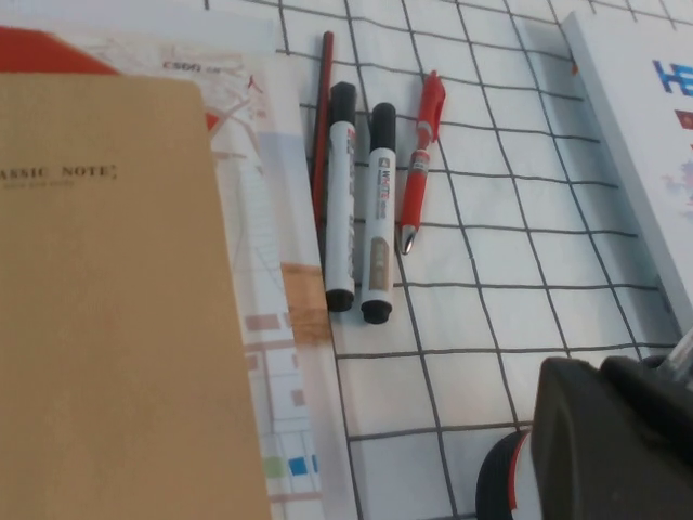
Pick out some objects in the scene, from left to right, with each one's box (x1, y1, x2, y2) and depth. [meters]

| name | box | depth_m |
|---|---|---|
| brown notebook | [0, 75, 270, 520] | 0.242 |
| paper map | [56, 31, 324, 519] | 0.343 |
| red pencil | [310, 31, 334, 230] | 0.381 |
| whiteboard marker | [325, 82, 356, 312] | 0.335 |
| whiteboard marker | [361, 103, 396, 324] | 0.335 |
| red pen | [400, 70, 445, 255] | 0.420 |

